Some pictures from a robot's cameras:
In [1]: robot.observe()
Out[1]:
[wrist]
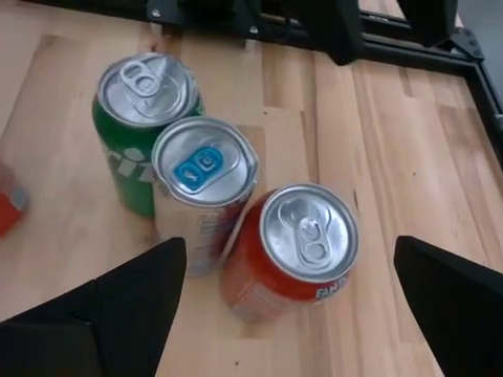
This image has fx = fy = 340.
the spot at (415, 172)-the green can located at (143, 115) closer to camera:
the green can located at (143, 115)
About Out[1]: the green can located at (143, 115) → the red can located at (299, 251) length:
109 millimetres
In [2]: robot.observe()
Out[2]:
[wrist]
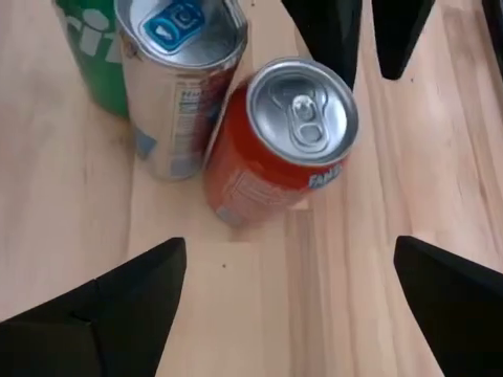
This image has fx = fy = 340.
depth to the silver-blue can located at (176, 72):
136 millimetres
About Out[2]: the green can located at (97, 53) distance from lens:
183 millimetres
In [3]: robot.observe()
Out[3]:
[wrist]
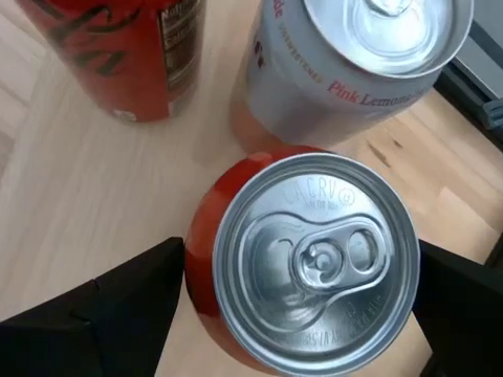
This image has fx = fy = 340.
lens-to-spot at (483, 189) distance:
276 millimetres
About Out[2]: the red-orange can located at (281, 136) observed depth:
147 millimetres
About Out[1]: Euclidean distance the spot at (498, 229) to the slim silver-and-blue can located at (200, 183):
350 millimetres
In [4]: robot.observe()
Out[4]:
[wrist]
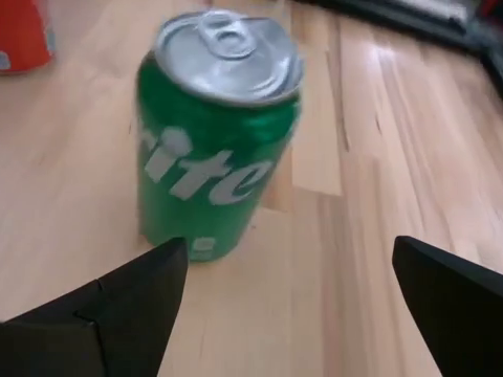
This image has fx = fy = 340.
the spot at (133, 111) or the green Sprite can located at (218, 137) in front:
the green Sprite can located at (218, 137)
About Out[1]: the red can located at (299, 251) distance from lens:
168 millimetres
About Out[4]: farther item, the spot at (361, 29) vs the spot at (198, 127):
the spot at (361, 29)
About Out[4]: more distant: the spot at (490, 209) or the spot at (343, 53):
the spot at (343, 53)
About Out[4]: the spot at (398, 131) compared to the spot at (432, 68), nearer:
the spot at (398, 131)
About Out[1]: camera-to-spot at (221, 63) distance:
384 millimetres
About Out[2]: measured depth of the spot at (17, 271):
214 millimetres
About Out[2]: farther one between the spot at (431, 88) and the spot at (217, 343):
the spot at (431, 88)
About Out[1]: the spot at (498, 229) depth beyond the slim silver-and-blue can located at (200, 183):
191 millimetres
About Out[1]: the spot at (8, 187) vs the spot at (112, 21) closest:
the spot at (8, 187)
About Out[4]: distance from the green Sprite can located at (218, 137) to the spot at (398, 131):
275 millimetres
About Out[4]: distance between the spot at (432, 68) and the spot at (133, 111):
387 millimetres
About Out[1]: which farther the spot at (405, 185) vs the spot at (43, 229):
the spot at (405, 185)
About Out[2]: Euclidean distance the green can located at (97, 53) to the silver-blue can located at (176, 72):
75 millimetres
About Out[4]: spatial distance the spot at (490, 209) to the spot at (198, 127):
307 millimetres
